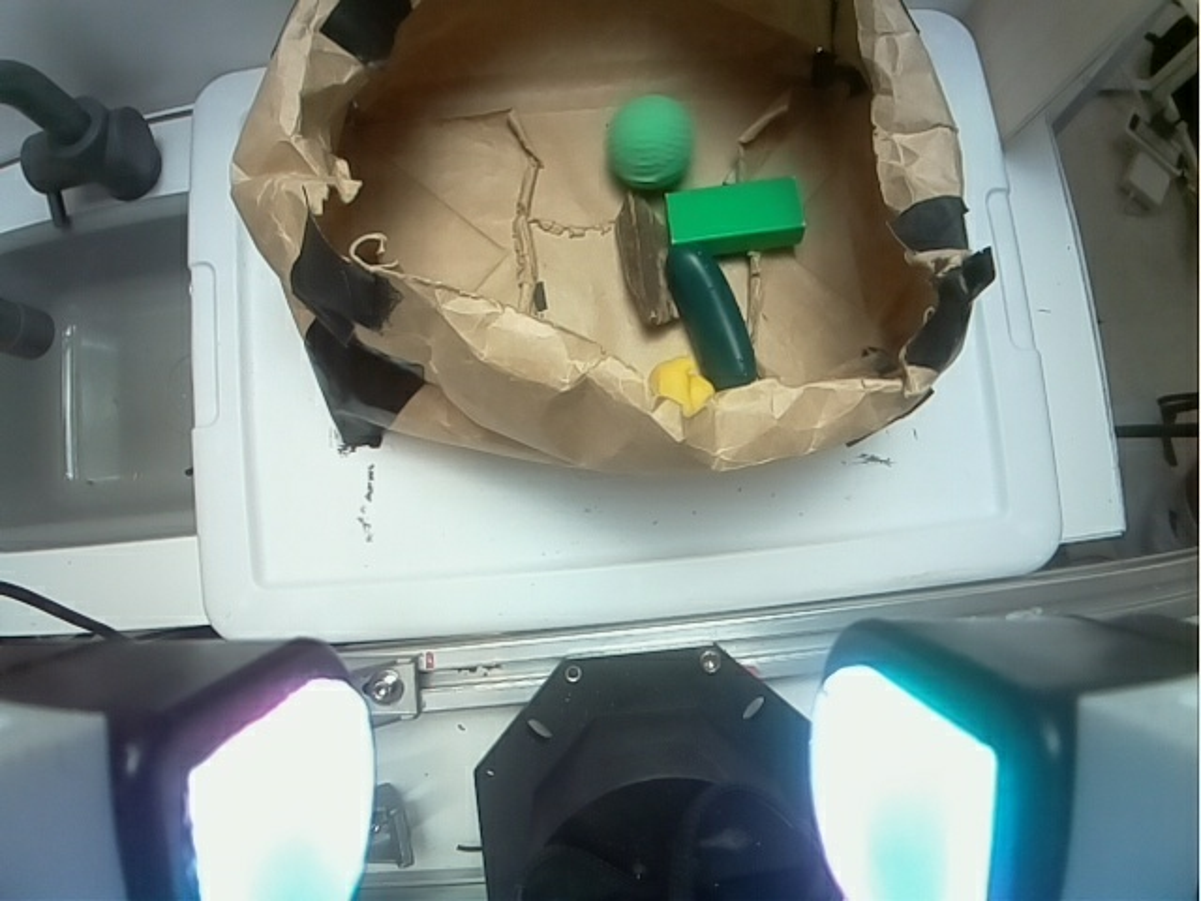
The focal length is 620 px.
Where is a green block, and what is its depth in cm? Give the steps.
Location: (736, 216)
Endpoints: (669, 229), (803, 209)
Span in pixels = sqrt((803 - 669)^2 + (229 - 209)^2) = 135 px
Actual span: about 6.1 cm
Distance = focal length * actual span / span in pixels = 620 * 6.1 / 135 = 28.0 cm
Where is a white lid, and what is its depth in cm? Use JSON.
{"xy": [620, 526], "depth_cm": 28.3}
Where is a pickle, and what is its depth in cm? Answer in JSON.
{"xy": [714, 314], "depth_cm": 26.4}
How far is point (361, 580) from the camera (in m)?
0.284
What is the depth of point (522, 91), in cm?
29.8
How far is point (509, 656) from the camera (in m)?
0.285
